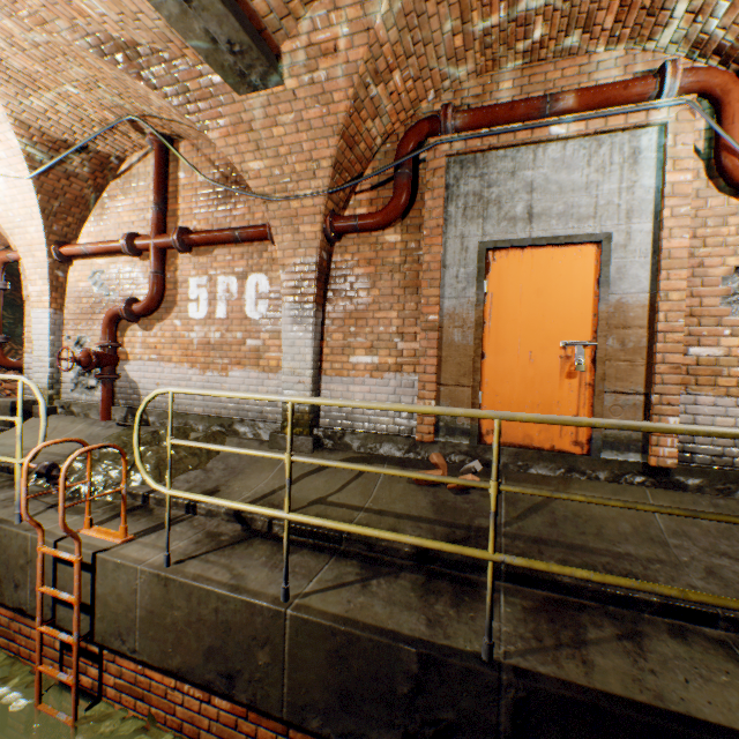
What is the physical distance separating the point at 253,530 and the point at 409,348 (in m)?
2.51

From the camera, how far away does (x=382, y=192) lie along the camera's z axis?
448 cm

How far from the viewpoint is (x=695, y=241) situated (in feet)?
11.4

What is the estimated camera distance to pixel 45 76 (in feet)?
14.3

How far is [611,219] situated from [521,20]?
2.03 metres

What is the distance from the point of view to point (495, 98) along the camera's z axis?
13.3 ft

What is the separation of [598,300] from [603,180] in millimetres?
1183

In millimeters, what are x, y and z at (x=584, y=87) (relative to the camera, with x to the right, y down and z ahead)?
(2189, -2870, 3756)

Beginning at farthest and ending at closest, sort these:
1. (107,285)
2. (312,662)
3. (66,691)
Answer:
(107,285) > (66,691) > (312,662)

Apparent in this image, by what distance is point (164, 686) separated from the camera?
2.72m

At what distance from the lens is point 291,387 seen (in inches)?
185

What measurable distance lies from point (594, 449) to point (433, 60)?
166 inches

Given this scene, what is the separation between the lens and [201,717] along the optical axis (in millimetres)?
2604

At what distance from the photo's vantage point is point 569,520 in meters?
3.25

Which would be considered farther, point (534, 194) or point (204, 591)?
point (534, 194)

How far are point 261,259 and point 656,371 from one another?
471 centimetres

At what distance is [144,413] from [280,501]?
10.8ft

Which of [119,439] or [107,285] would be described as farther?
[107,285]

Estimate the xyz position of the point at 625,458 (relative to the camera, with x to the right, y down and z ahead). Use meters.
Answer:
(2.48, 0.87, 3.59)

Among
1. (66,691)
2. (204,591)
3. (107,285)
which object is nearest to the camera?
(204,591)

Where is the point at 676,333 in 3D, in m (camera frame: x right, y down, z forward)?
(2.80, -0.33, 3.38)

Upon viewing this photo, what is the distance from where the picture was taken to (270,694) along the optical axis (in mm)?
2332
